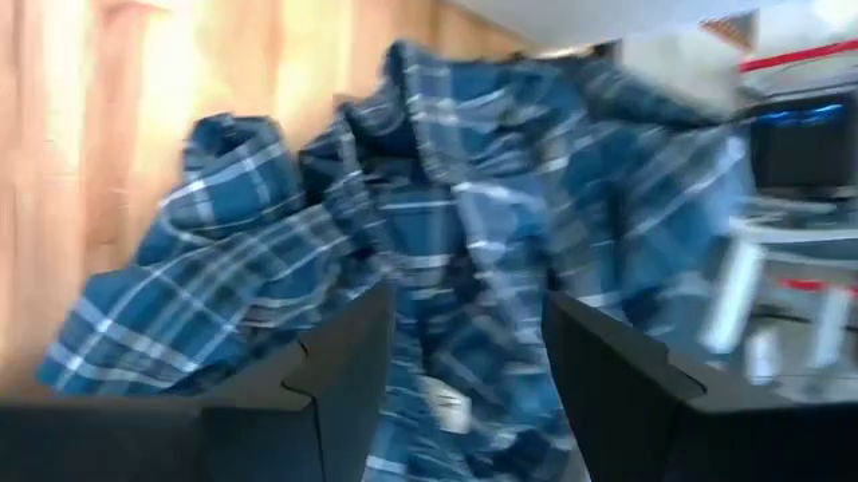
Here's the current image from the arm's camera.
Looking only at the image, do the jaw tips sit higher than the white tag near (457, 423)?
yes
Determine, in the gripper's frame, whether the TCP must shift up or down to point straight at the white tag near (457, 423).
down
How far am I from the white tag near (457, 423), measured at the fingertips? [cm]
15
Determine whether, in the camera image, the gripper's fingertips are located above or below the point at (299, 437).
above
